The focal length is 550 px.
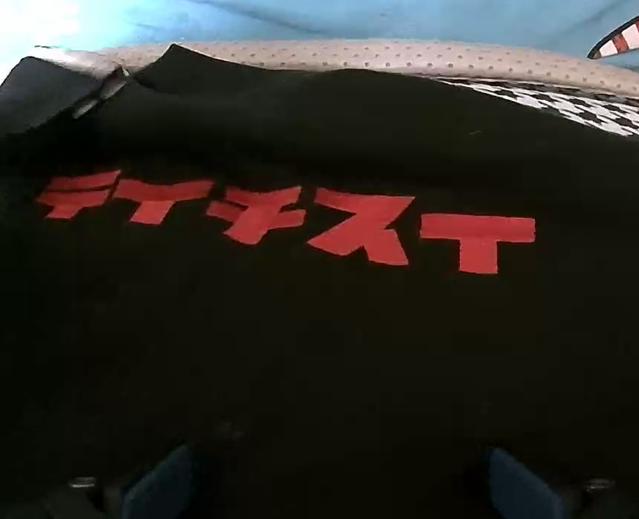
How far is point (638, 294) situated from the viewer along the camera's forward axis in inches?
6.86

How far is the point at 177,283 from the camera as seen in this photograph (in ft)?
0.642

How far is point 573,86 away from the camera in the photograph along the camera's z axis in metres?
0.320

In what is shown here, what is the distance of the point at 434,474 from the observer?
0.139 meters

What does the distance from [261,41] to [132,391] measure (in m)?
0.261

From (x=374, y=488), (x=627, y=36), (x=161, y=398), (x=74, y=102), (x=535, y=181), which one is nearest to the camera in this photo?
(x=374, y=488)

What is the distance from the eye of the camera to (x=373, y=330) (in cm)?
17.6

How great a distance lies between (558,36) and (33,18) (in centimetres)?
37.7

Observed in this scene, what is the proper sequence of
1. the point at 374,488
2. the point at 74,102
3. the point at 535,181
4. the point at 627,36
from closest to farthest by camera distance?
the point at 374,488 < the point at 535,181 < the point at 74,102 < the point at 627,36

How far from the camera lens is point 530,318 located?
0.175 meters

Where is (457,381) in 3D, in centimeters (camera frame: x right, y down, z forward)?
(4.1, 3.6, 16.0)

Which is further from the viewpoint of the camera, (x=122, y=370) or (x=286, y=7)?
(x=286, y=7)

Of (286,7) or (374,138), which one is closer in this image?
(374,138)

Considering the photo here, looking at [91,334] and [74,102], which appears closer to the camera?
[91,334]

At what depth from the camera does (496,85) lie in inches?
12.88

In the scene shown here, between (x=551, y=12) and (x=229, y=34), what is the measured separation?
21.8 cm

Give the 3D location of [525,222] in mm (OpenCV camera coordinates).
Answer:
(80, -16, 207)

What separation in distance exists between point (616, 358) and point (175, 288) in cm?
15.2

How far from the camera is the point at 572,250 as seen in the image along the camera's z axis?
19.4 cm

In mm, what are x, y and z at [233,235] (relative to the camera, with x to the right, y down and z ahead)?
(-33, -10, 212)

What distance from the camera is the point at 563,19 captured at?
32.8cm

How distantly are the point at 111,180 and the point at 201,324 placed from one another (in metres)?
0.099

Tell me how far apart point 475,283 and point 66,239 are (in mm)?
163
